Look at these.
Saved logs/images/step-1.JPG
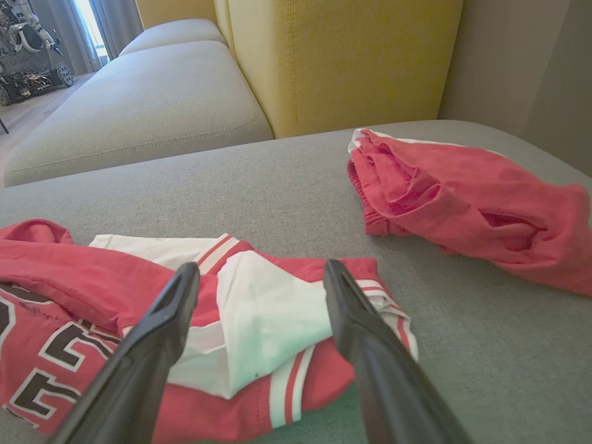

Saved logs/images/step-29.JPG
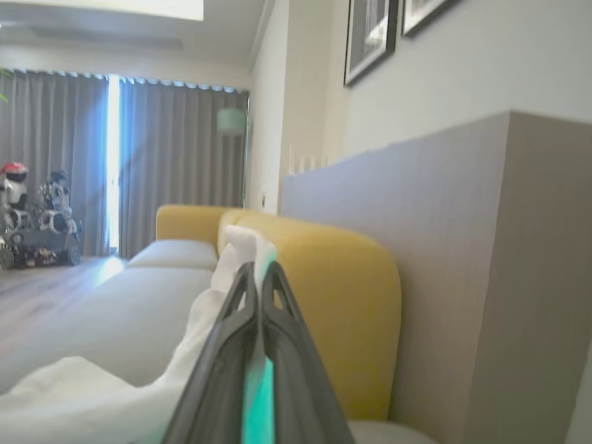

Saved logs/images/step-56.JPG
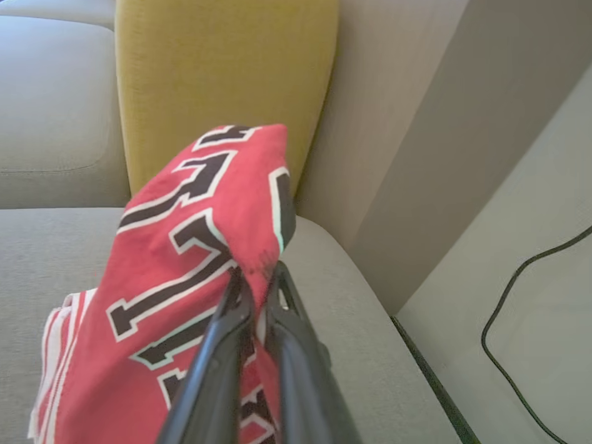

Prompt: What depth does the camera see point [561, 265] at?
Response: approx. 48.6 cm

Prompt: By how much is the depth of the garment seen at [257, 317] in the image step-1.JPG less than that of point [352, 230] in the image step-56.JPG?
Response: 34.2 cm

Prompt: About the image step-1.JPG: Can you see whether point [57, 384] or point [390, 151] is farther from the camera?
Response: point [390, 151]

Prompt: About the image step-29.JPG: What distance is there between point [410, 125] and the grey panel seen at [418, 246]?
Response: approx. 68.6 cm

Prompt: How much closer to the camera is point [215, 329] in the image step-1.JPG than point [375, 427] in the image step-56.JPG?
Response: 9.2 cm

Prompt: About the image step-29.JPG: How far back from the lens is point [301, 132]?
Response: approx. 198.0 cm

